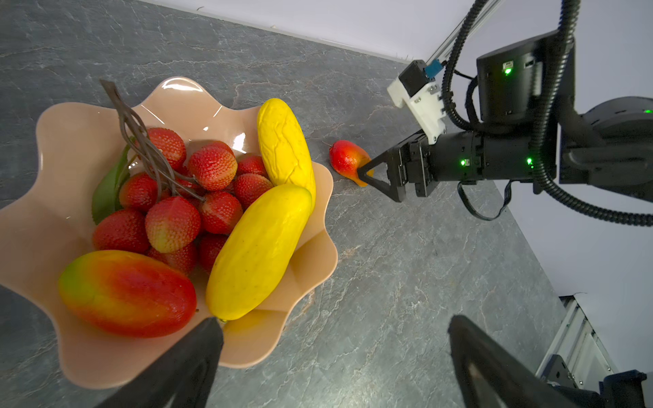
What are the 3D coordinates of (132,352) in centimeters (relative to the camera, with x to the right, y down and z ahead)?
(-13.3, 9.5, 15.4)

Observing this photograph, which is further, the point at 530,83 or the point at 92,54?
the point at 92,54

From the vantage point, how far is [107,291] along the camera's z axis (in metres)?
0.141

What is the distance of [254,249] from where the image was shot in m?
0.182

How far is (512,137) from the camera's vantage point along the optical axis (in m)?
0.228

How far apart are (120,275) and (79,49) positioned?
0.930 feet

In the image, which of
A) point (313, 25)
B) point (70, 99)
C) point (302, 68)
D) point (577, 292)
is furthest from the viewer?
point (577, 292)

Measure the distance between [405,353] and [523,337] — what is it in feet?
0.970

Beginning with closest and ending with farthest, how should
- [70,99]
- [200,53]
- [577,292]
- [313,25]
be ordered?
[70,99] → [200,53] → [313,25] → [577,292]

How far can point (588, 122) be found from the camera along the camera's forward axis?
200 mm

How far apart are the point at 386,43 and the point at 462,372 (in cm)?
70.9

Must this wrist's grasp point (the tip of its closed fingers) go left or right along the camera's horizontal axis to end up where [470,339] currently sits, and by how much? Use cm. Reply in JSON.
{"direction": "right", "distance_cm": 5.0}

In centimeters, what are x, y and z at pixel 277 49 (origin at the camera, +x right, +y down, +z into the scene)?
(-9.7, -26.1, 42.0)

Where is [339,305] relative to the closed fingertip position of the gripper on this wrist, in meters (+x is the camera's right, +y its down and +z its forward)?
(0.012, 0.072, 0.194)

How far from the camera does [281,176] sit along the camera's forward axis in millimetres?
232

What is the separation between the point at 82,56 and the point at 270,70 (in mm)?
230

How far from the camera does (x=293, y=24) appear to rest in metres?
0.479

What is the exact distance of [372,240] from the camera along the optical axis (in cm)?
35.3

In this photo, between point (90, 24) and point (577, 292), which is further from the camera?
point (577, 292)

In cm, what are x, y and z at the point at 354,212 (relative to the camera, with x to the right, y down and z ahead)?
(3.9, 1.6, 35.8)

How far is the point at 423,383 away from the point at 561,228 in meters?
0.516

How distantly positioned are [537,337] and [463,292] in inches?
8.13

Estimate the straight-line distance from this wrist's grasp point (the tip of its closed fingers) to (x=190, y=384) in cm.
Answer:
5.1

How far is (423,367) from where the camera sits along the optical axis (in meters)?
0.309

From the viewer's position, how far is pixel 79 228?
18.1 cm

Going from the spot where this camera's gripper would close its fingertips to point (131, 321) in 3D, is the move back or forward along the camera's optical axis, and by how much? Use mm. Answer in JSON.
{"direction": "forward", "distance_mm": 53}
